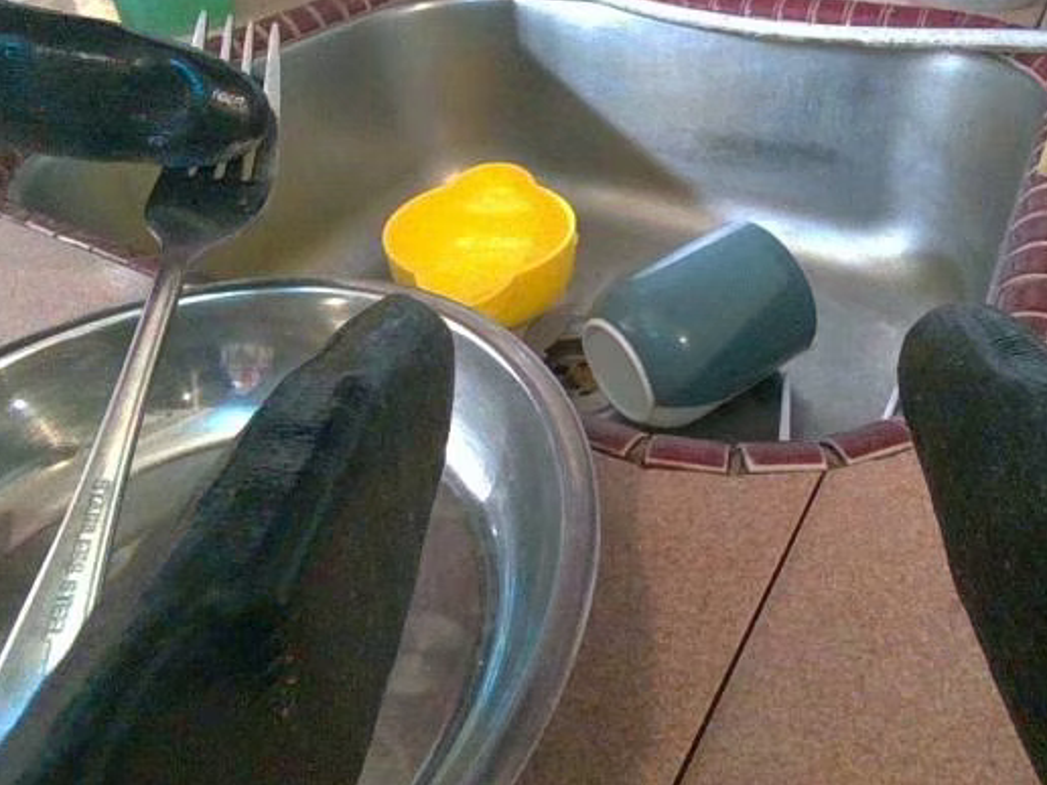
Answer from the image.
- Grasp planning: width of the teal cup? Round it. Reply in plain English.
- 8 cm wide.
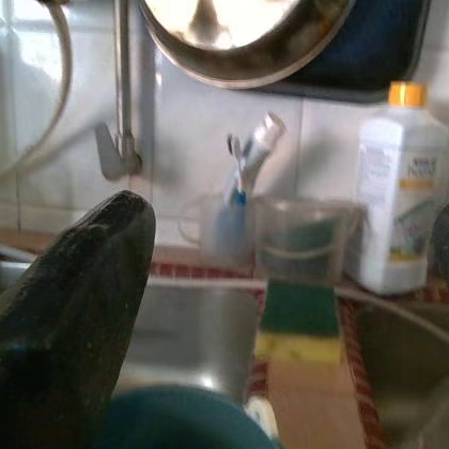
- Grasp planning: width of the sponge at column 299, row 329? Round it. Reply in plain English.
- 7 cm wide.
